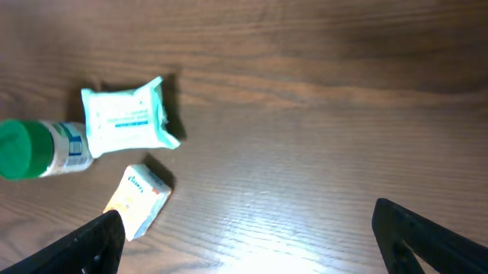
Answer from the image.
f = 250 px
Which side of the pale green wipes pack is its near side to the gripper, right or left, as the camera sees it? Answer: right
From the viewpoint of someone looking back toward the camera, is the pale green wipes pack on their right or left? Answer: right
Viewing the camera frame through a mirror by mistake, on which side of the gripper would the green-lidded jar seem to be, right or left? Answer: right
